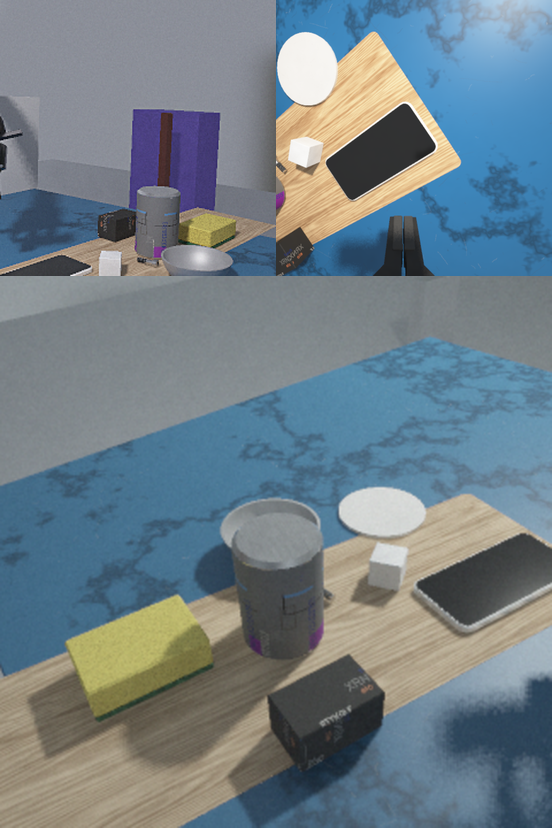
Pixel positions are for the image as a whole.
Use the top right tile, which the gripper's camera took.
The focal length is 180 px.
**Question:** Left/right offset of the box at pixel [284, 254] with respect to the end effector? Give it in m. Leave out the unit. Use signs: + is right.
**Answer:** -0.174

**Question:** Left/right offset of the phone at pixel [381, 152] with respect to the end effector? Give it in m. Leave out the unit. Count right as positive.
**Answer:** -0.026

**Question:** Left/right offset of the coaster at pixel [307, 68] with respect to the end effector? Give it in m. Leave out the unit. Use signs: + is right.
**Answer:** -0.134

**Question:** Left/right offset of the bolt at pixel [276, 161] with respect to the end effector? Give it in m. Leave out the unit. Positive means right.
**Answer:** -0.200

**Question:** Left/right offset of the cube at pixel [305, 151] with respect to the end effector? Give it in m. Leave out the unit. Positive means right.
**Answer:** -0.130

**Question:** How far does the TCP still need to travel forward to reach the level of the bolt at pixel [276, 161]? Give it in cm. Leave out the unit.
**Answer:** 14.9

